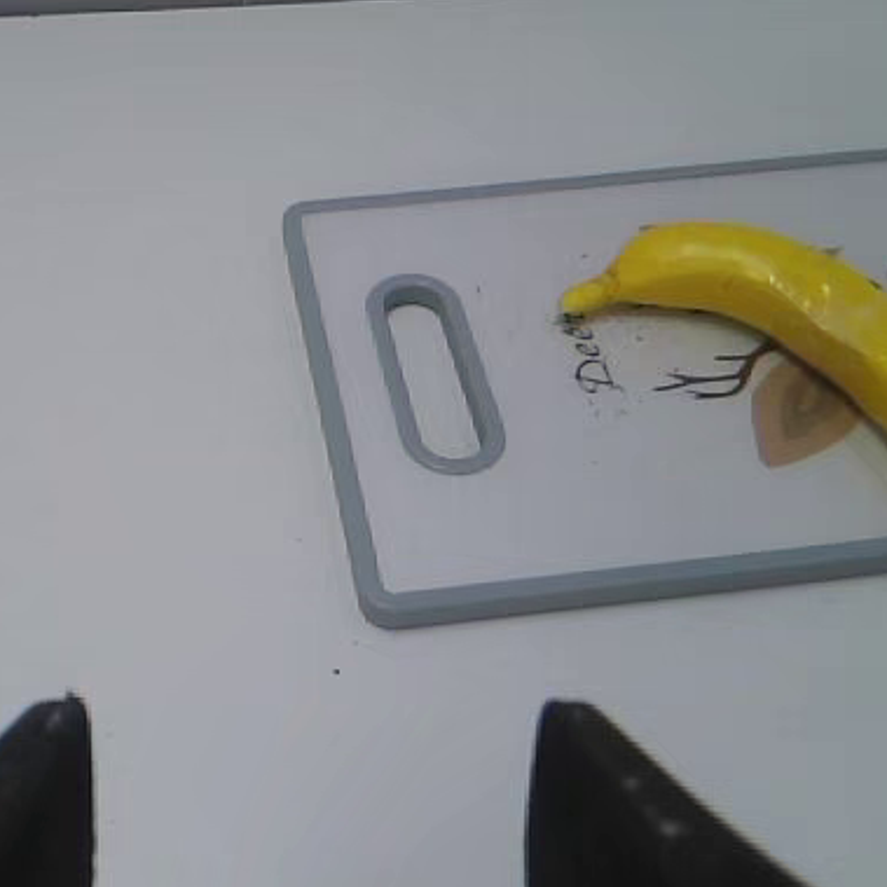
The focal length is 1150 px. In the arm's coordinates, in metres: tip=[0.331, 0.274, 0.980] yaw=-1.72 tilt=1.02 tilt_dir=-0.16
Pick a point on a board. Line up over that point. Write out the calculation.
Board: pixel (333, 424)
Going straight down, the gripper lands: below the picture
Gap right in the picture ≈ 0.018 m
Gap up in the picture ≈ 0.242 m
Picture right, in the arm's axes = (cos(yaw), sin(yaw)) = (cos(-1.72), sin(-1.72)) = (-0.149, -0.989)
Picture up, in the arm's axes = (-sin(yaw), cos(yaw)) = (0.989, -0.149)
Move = gap right * picture right + gap up * picture up = 0.018 * (-0.149, -0.989) + 0.242 * (0.989, -0.149) = (0.237, -0.054) m
New position = tip + move = (0.331, 0.274) + (0.237, -0.054) = (0.568, 0.220) m
Distance to move = sqrt(0.237^2 + (-0.054)^2) = 0.243 m
Lined up before moving (within 0.02 m)? 0.243 >= 0.02, so no
